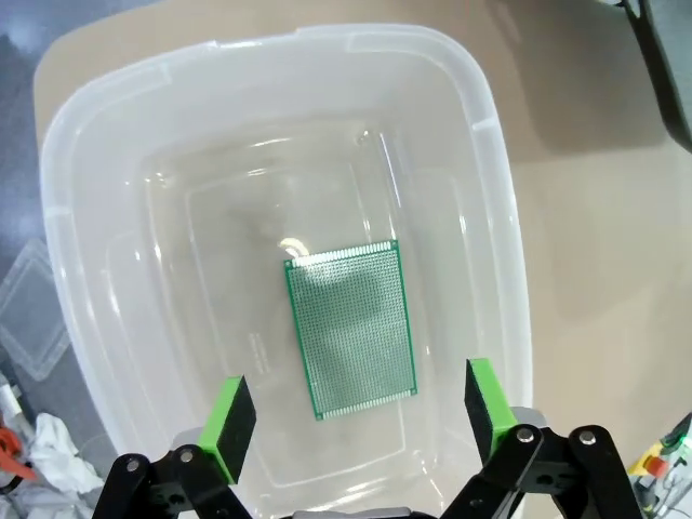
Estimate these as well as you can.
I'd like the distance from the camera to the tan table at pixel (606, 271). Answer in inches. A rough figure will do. The tan table at pixel (606, 271) sits about 13in away.
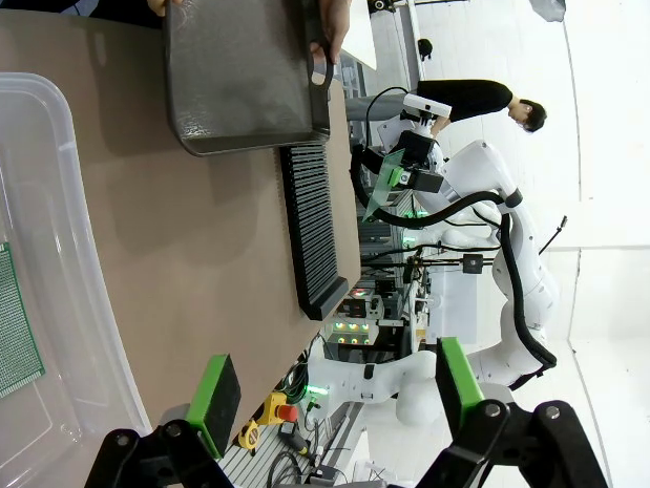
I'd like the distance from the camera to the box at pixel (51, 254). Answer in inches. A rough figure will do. The box at pixel (51, 254) sits about 9in away.
